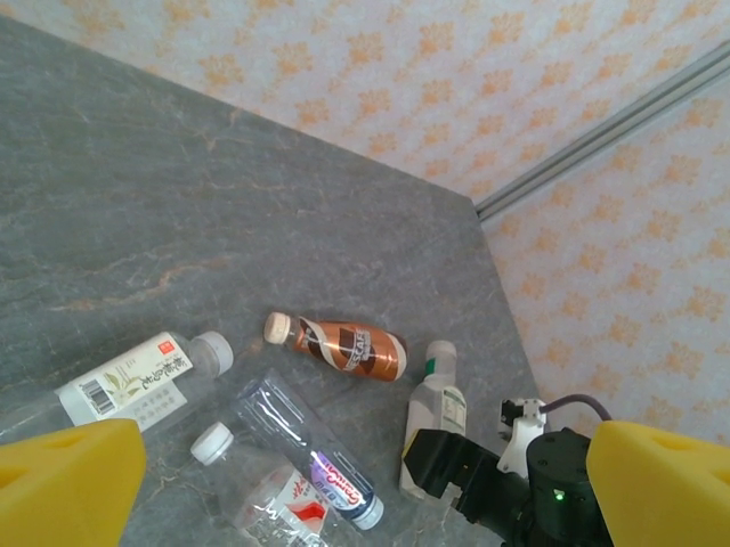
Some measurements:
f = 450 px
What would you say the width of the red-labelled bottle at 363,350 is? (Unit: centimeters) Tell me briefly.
Width-wise, the red-labelled bottle at 363,350 comes in at 4.8 cm.
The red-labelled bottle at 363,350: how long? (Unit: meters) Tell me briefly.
Judging from the image, the red-labelled bottle at 363,350 is about 0.164 m long.
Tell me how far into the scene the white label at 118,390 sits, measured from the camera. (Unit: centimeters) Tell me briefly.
Measured from the camera, the white label at 118,390 is 32.4 cm away.
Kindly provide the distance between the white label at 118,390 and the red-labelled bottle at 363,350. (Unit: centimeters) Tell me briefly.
Straight-line distance, the white label at 118,390 to the red-labelled bottle at 363,350: 24.7 cm.
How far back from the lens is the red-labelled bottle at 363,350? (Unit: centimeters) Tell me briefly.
The red-labelled bottle at 363,350 appears at a camera distance of 49.4 cm.
